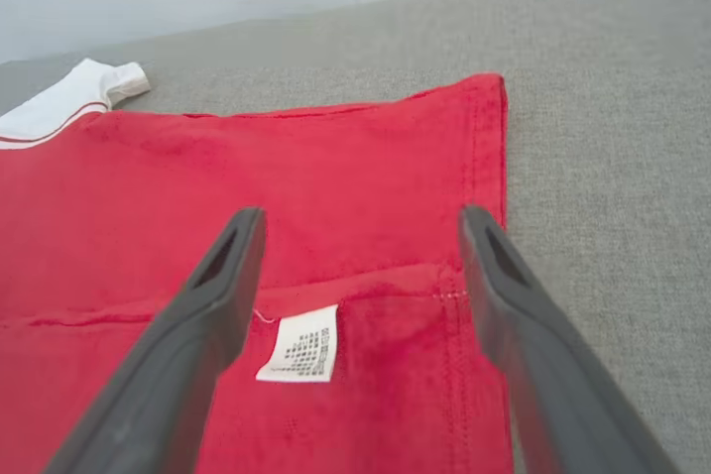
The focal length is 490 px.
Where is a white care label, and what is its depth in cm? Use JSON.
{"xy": [303, 355], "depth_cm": 17.1}
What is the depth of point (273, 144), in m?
0.267
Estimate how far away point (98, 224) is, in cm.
26.2
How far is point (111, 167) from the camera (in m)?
0.291
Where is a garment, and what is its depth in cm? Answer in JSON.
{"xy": [26, 253], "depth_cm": 26.3}
